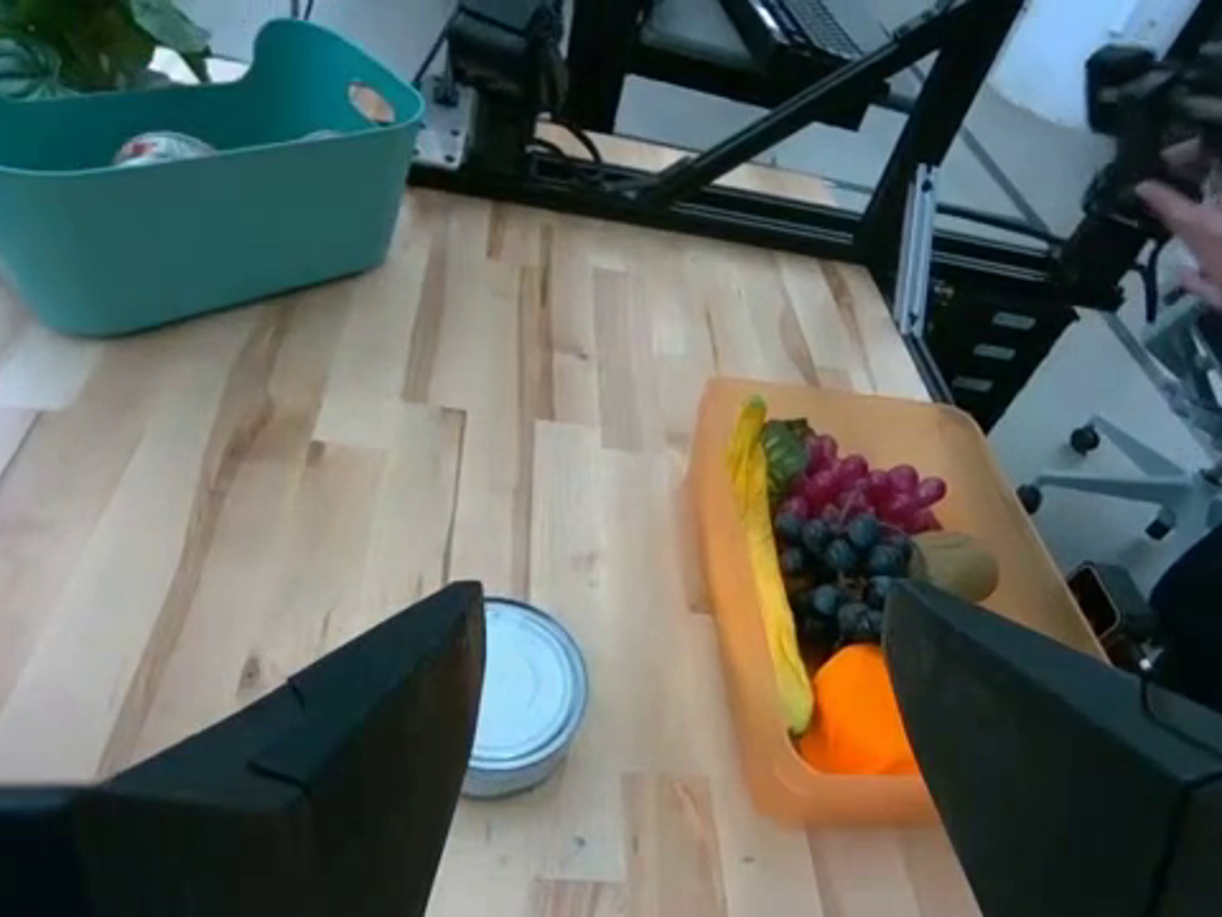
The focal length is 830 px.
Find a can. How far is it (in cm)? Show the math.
Location: (533, 704)
Endpoints: (519, 791), (540, 612)
Apparent span = sqrt((540 - 519)^2 + (791 - 612)^2) = 180 px
Physical span: about 8.0 cm
Depth = focal length * physical span / apparent span = 830 * 8.0 / 180 = 36.9 cm
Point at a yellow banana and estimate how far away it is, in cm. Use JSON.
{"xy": [747, 457], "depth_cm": 45.6}
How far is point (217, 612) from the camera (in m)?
0.393
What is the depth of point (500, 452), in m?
0.512
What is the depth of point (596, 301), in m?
0.654
